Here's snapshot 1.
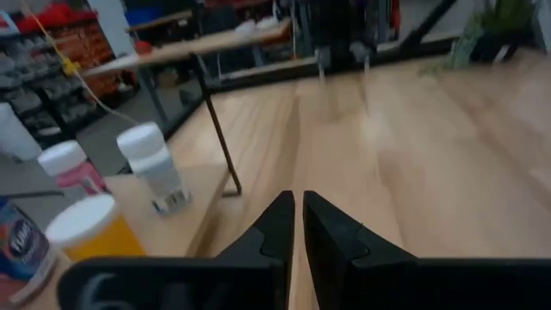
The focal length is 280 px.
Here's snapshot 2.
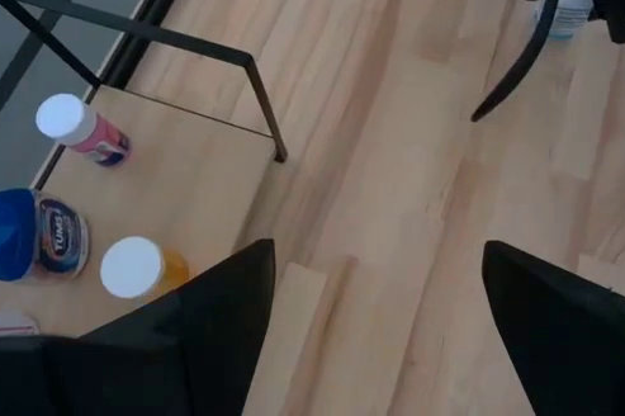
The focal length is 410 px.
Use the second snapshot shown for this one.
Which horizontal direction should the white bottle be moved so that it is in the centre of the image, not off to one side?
Right

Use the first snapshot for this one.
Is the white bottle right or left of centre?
Left

